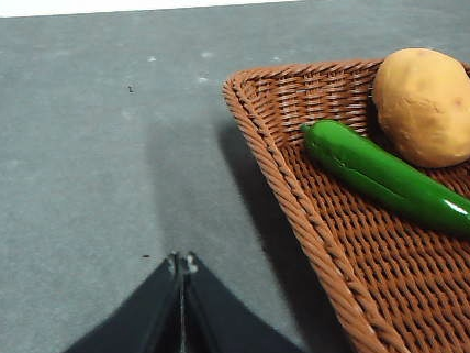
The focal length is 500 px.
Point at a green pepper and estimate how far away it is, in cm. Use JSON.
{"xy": [394, 179], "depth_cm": 30.6}
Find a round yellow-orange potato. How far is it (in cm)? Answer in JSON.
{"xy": [428, 106], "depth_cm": 33.1}
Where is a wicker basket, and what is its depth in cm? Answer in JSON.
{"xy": [315, 233], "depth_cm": 22.3}
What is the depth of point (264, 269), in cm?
29.4
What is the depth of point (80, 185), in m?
0.370
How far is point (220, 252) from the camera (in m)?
0.307
